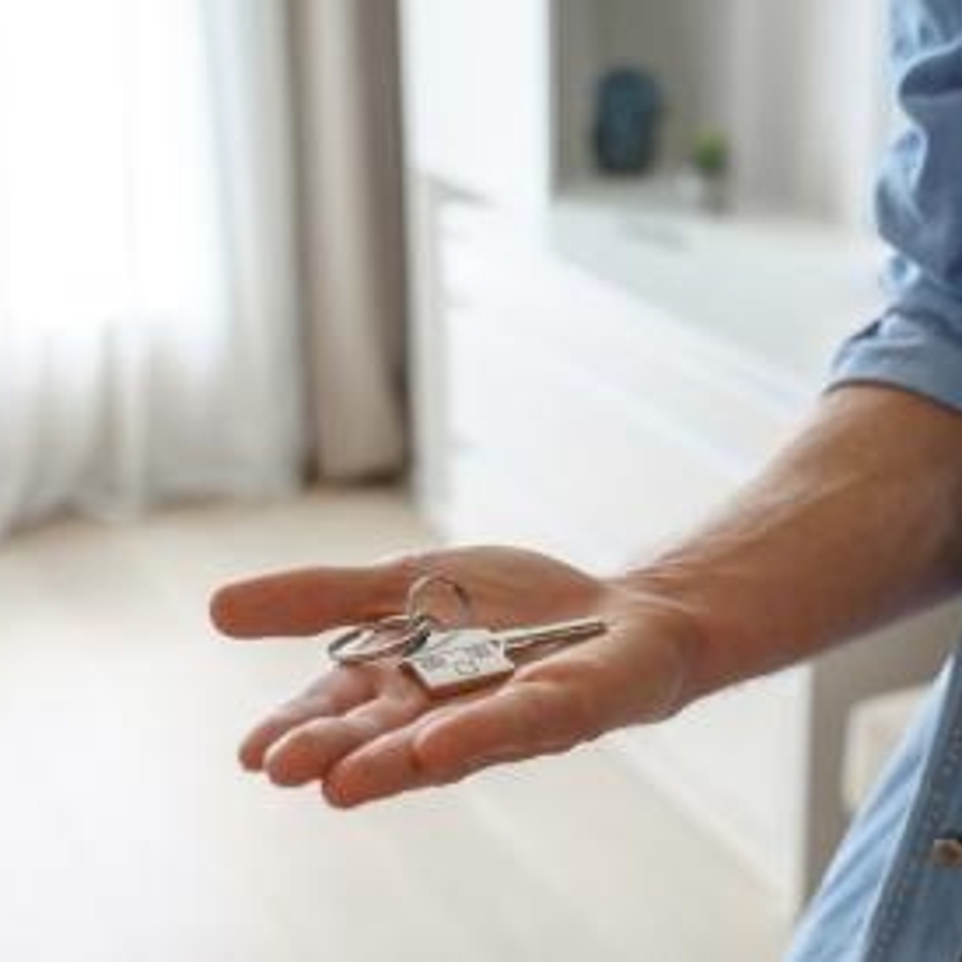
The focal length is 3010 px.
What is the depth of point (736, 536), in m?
1.102
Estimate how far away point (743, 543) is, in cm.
110.0
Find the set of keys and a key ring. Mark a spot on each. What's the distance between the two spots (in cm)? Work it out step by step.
Set of keys: pixel (453, 645), depth ≈ 103.8 cm
Key ring: pixel (400, 627), depth ≈ 104.7 cm
Gap across the image ≈ 2.0 cm
Depth gap = 104.7 - 103.8 = 0.9 cm
Total distance = √(gap across the image² + depth gap²) = √(2.0² + 0.9²) = 2.2 cm
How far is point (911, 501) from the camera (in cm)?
112.1
